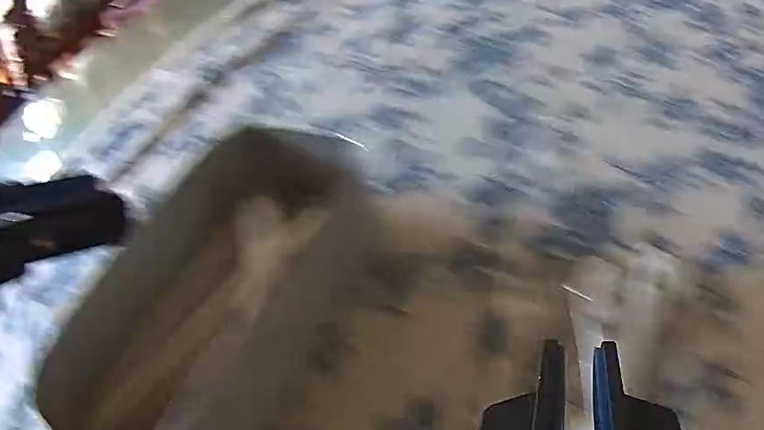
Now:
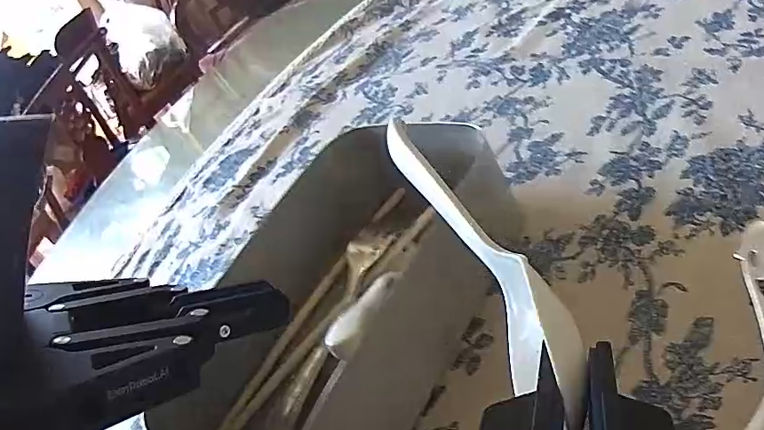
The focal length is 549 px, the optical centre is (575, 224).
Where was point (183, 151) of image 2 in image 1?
[80, 109]
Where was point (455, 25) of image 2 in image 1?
[355, 24]
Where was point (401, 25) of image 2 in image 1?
[302, 14]
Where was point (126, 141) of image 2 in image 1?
[24, 90]
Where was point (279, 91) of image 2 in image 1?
[179, 66]
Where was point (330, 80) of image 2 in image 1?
[227, 62]
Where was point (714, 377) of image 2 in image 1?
hidden
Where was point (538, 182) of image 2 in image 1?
[406, 198]
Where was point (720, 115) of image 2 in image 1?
[590, 152]
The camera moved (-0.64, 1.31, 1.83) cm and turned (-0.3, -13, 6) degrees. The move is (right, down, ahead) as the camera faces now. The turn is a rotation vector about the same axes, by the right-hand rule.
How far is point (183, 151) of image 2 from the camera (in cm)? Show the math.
Same point in image 1: (80, 109)
Lens distortion: too large to triangulate
Estimated depth ~ 56.8 cm
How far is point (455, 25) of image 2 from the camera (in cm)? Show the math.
Same point in image 1: (355, 24)
Lens distortion: too large to triangulate
Estimated depth ~ 51.9 cm
